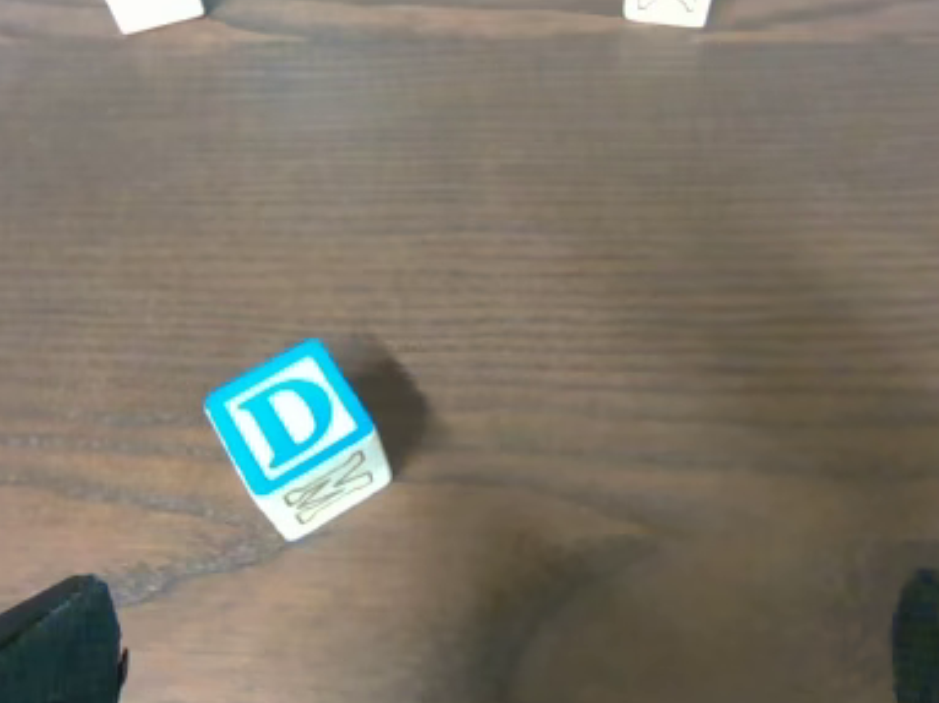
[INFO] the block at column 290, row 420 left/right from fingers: left by 0.045 m
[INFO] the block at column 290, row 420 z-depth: 0.177 m
